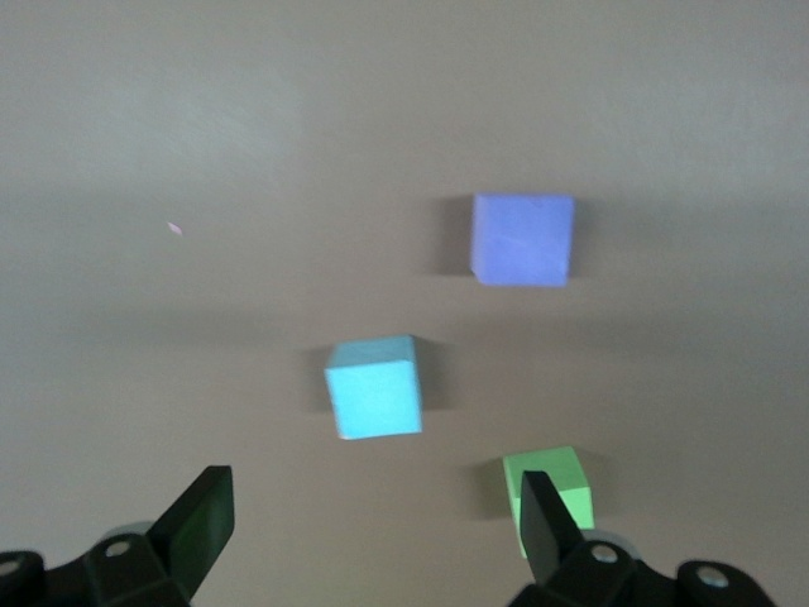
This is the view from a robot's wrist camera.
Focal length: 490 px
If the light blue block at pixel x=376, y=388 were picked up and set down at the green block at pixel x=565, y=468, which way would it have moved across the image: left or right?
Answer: right
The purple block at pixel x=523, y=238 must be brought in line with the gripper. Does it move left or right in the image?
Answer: left
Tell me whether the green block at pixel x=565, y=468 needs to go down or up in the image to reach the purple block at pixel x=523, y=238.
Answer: up
